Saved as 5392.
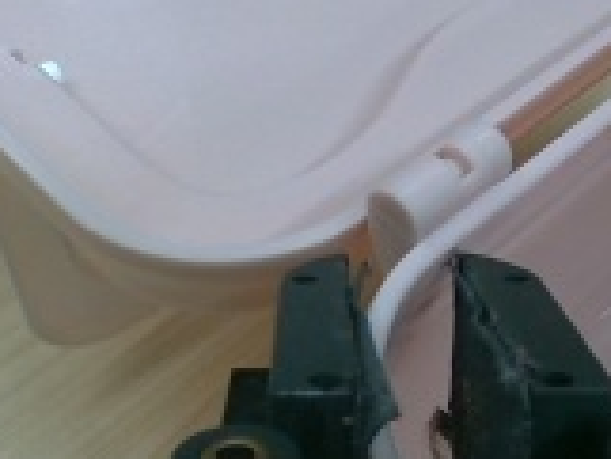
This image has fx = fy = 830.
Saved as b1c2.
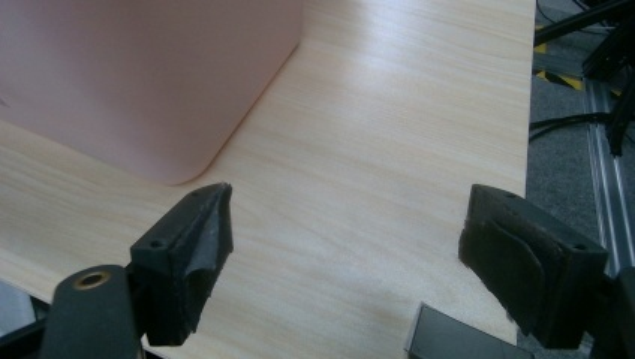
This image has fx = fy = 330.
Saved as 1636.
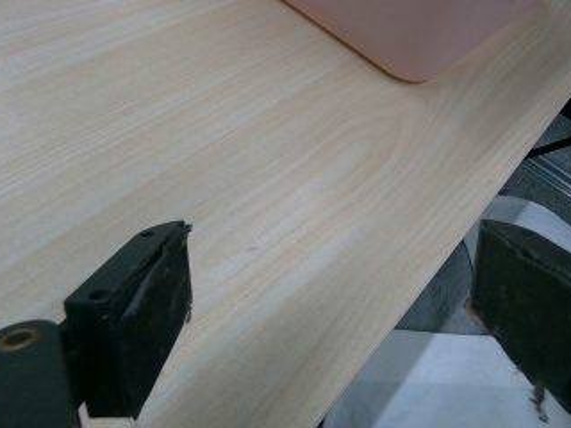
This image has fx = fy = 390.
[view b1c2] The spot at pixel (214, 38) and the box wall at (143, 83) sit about 3.7 cm from each other.
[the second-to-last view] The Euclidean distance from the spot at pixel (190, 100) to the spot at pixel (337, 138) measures 7.8 cm.
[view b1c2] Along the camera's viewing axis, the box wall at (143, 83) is 11.4 cm out.
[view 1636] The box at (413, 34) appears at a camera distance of 19.2 cm.
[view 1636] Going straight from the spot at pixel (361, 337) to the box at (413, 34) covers 15.1 cm.
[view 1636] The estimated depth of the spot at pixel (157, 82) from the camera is 19.1 cm.
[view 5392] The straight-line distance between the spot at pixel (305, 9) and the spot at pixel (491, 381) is 13.2 cm.
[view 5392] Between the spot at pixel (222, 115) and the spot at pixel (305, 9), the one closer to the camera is the spot at pixel (222, 115).
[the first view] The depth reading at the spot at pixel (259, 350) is 23.3 cm.
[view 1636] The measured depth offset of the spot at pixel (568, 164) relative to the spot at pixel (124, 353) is 100.7 cm.
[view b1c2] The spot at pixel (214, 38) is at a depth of 13.4 cm.
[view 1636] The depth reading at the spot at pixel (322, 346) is 13.3 cm.
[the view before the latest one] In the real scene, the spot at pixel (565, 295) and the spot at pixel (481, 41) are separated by 21.1 cm, point to point.
